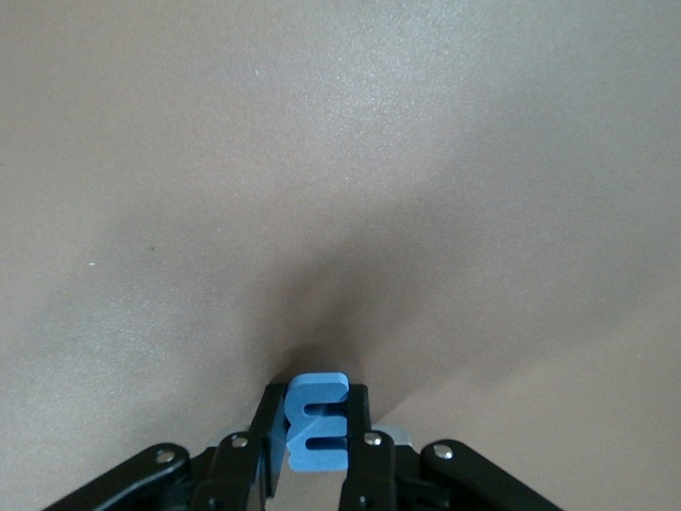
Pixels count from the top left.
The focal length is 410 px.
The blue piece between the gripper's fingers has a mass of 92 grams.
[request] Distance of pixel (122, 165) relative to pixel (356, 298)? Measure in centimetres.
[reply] 9
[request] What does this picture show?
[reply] The picture shows a black gripper with a blue, character-shaped piece between its fingers, set against a plain greyish-beige surface.
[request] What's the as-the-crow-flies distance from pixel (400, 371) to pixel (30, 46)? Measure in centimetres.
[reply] 17
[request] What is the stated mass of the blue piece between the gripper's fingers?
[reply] The stated mass of the blue piece is 92 grams.
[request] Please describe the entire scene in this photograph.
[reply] A black gripper with visible screws extends into the frame from the bottom edge, with a blue object shaped like a letter or numeral between its fingers. The rest of the view is a plain, greyish-beige surface with soft shadows and a few tiny specks.
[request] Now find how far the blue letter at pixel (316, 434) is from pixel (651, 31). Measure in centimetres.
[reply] 18
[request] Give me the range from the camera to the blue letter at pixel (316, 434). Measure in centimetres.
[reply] 15
